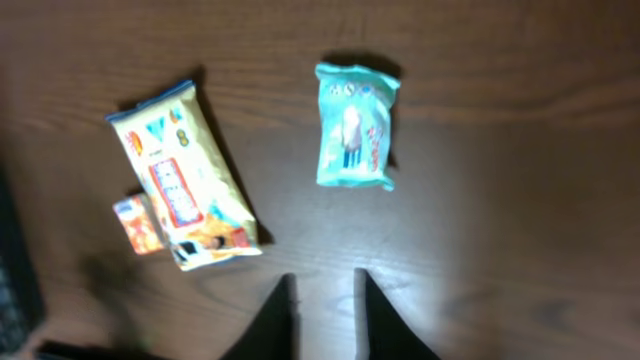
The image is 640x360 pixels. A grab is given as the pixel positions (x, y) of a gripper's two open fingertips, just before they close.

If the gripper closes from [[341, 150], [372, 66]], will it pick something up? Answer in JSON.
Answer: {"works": false, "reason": "finger_hits_object"}

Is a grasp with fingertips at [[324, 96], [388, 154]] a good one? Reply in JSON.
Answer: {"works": false, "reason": "too_narrow"}

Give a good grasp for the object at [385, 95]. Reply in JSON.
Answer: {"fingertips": [[314, 125], [401, 126]]}

